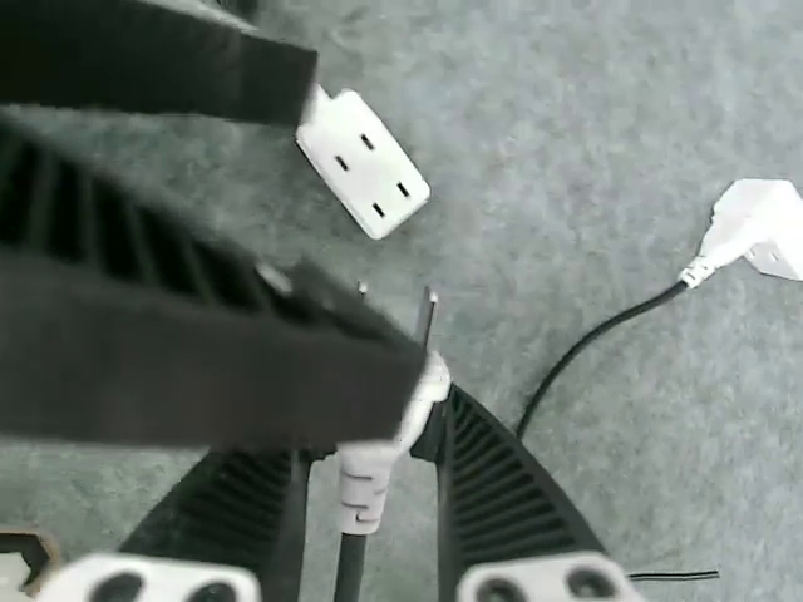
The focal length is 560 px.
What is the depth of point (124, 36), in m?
0.089
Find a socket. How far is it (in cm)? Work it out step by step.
Location: (364, 163)
Endpoints: (324, 182), (388, 131)
Apparent span = sqrt((388 - 324)^2 + (182 - 131)^2) = 82 px
Physical span ≈ 3.0 cm
Depth = focal length * physical span / apparent span = 560 * 3.0 / 82 = 20.5 cm
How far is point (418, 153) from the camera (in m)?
0.231
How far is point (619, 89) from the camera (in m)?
0.246
